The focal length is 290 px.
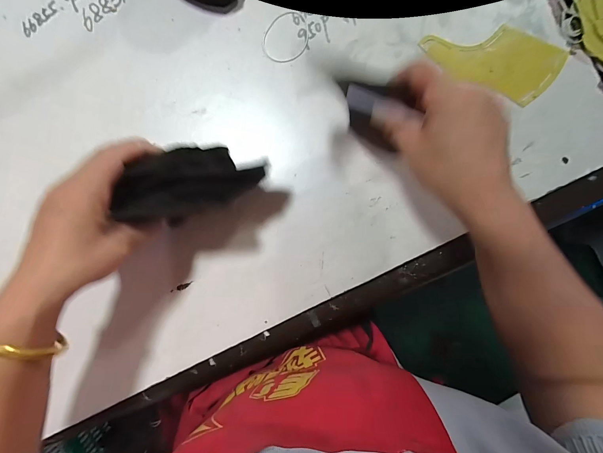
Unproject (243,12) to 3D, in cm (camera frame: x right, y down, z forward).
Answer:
(-6.8, -24.8, 33.4)

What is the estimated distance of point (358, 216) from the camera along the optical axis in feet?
1.067

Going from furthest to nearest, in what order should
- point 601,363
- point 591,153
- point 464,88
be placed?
point 591,153 > point 601,363 > point 464,88

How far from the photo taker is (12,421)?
20.9cm

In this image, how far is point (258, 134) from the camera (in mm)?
331

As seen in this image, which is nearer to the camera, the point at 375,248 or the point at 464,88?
the point at 464,88

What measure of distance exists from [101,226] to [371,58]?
1.041 ft

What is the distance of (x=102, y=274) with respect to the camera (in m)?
0.233

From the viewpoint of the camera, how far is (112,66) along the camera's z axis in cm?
33.4

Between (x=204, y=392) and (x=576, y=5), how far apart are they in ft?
2.046

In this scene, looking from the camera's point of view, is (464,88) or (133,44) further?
(133,44)

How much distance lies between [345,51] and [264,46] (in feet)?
0.304

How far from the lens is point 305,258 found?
1.076 feet

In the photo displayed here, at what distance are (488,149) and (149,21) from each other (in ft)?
1.256

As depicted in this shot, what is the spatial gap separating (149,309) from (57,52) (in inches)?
12.50

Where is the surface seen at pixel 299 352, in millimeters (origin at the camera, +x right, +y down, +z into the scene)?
(-2, 142, 325)

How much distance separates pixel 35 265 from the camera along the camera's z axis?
206mm

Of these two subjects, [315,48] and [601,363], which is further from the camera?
[315,48]

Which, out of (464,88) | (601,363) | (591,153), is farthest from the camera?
(591,153)

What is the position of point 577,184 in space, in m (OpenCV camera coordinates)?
(0.306, -0.047, 0.320)

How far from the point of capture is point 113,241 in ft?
0.770

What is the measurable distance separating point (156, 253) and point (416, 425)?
0.964 feet

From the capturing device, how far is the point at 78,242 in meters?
0.216
